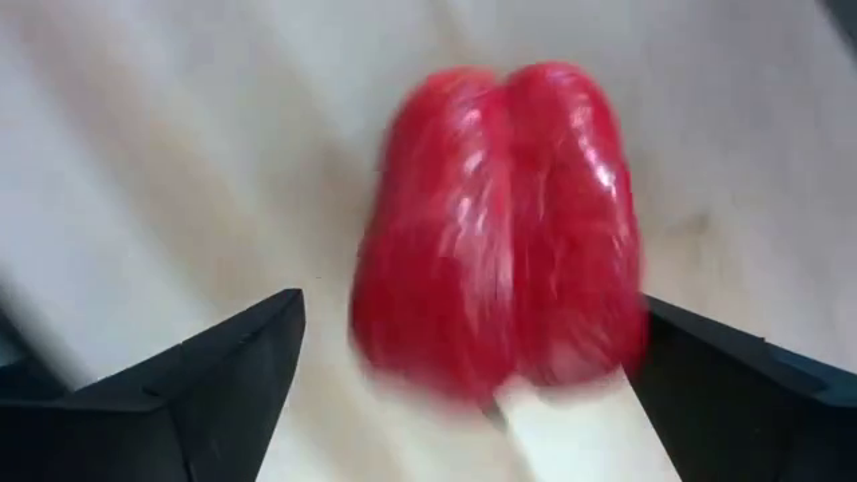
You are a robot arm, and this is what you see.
Distance from the claw tips to the red pepper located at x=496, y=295 is estimated at 1.0in.
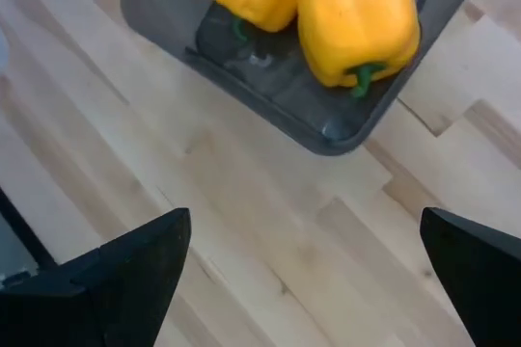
Distance from the claw tips to the yellow pepper located at x=359, y=34 is estimated at 5.0in.
